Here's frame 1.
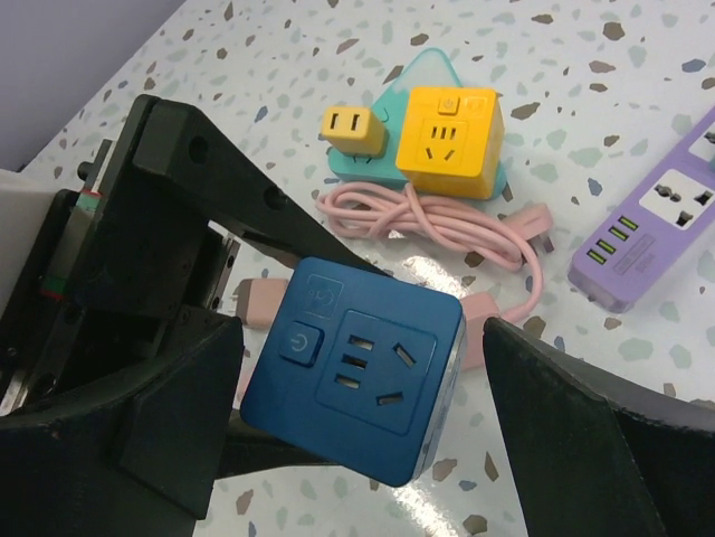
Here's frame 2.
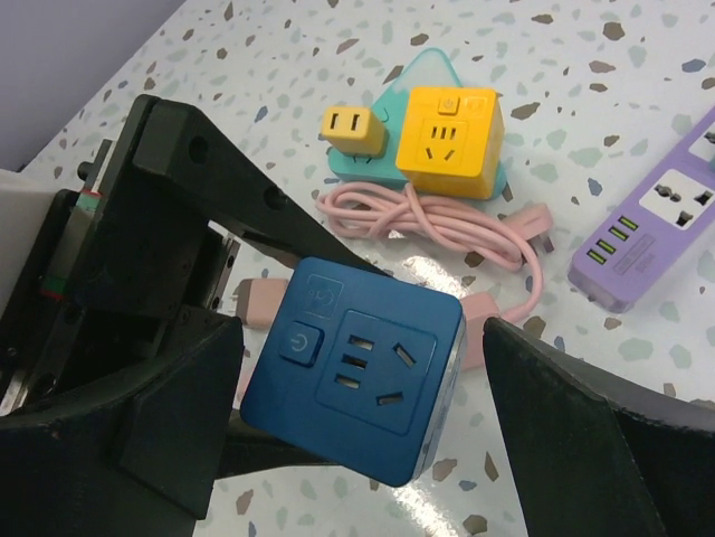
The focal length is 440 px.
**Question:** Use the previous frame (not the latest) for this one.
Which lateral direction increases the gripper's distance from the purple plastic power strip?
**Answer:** left

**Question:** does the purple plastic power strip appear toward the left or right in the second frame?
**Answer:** right

